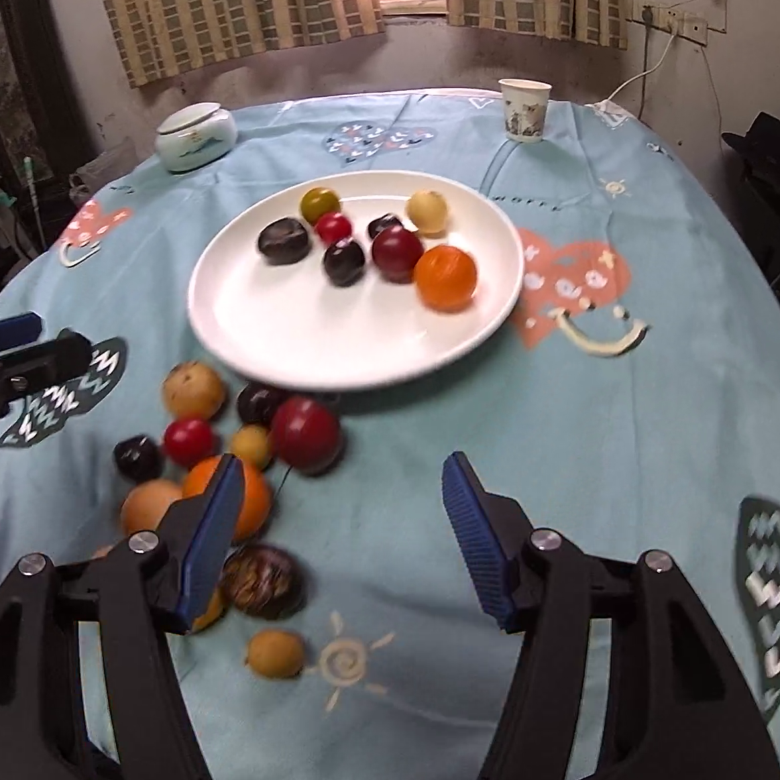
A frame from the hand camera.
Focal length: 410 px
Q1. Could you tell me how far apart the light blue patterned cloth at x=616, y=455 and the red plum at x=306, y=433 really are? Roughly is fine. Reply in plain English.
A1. The distance from the light blue patterned cloth at x=616, y=455 to the red plum at x=306, y=433 is 18 centimetres.

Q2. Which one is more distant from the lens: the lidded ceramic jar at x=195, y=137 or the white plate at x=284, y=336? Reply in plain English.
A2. For the lidded ceramic jar at x=195, y=137 versus the white plate at x=284, y=336, the deeper object is the lidded ceramic jar.

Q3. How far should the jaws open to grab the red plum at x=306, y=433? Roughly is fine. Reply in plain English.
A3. Measured across, the red plum at x=306, y=433 comes to 4 centimetres.

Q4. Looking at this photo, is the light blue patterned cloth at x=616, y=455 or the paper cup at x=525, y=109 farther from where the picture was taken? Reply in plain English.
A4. Between the paper cup at x=525, y=109 and the light blue patterned cloth at x=616, y=455, the one that lies farther from the camera is the paper cup.

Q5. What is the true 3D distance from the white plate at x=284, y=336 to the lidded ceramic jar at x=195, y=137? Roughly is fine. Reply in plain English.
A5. Measured point to point, the white plate at x=284, y=336 and the lidded ceramic jar at x=195, y=137 are 44 centimetres apart.

